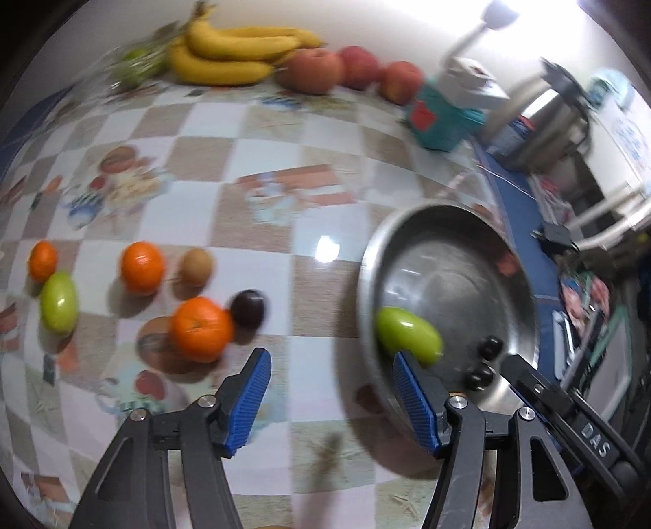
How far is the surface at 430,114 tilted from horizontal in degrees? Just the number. 87
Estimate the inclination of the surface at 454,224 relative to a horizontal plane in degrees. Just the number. 52
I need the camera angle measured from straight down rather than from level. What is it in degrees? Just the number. 26
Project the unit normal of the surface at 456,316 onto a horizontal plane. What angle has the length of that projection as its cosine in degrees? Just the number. 90
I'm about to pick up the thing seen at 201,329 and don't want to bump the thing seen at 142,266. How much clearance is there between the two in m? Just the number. 0.025
